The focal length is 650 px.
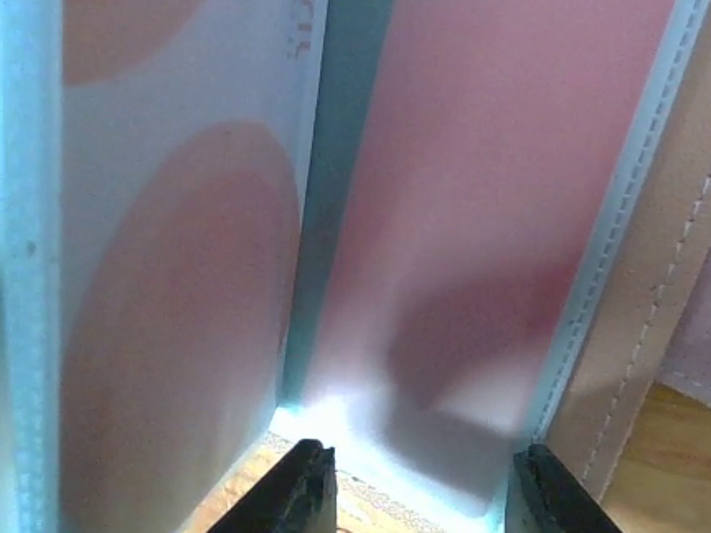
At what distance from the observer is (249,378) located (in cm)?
10.5

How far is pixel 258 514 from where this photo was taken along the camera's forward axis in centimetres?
7.0

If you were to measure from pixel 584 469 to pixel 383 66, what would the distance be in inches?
2.67

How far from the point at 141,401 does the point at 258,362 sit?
0.101 feet

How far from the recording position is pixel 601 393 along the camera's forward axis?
91 millimetres

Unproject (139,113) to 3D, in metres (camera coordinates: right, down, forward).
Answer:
(-0.020, -0.014, 0.062)

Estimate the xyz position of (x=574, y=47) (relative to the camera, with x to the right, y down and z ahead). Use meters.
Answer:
(0.029, -0.029, 0.082)

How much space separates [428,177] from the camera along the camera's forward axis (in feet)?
0.313

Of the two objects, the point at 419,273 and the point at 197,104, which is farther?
the point at 419,273

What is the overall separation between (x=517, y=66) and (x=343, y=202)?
0.034m

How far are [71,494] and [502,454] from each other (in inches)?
2.43

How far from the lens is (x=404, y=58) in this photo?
0.093m

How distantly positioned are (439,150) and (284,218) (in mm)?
26

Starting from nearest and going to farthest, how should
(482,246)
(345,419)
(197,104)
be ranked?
(197,104) → (482,246) → (345,419)

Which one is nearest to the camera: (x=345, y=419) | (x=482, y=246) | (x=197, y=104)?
(x=197, y=104)

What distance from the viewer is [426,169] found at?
9.5 cm

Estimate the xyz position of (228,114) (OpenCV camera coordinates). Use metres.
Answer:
(-0.015, -0.018, 0.078)

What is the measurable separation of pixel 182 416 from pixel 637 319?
6.3cm

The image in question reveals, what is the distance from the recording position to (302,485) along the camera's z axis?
7.8 centimetres

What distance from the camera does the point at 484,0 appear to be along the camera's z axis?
3.37 inches

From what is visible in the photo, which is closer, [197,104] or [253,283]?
[197,104]

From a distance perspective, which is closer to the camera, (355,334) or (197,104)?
(197,104)

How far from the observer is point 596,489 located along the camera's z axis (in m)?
0.097
